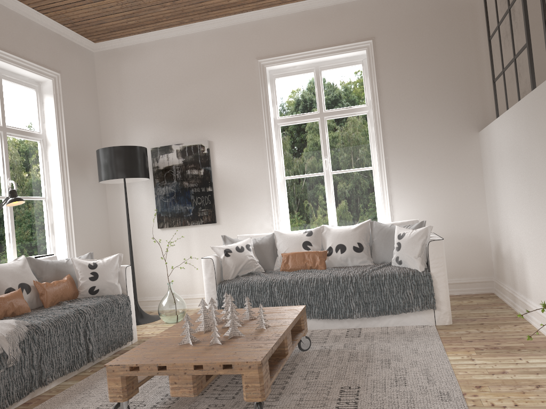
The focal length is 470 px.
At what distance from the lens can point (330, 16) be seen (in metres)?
4.85

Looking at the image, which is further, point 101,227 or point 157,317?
point 101,227

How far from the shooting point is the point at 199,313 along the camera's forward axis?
2.76 m

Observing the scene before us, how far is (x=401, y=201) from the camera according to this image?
4.68 meters

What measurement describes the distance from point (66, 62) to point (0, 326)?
326 cm

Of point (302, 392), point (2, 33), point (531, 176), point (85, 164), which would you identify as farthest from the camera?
point (85, 164)

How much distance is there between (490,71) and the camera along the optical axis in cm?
449

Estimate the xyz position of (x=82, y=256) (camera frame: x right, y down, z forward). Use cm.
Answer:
(-158, 43, 392)

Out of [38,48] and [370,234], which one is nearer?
[370,234]

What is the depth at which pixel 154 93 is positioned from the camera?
17.4ft

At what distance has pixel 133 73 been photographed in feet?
17.6

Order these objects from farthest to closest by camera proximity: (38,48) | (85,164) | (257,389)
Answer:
(85,164) → (38,48) → (257,389)

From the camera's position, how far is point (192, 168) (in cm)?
516

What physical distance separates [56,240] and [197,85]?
2.20 metres

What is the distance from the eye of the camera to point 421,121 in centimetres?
464

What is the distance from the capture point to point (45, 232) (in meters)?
4.72

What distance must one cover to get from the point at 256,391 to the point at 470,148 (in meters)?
3.43

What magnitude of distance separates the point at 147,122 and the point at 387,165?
2689 mm

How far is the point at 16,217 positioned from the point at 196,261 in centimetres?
181

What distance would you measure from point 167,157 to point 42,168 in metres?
1.25

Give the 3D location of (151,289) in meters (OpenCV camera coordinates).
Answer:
(-1.37, 0.96, 5.32)

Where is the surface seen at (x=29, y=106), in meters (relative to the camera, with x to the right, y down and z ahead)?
(-2.41, -0.97, 4.68)
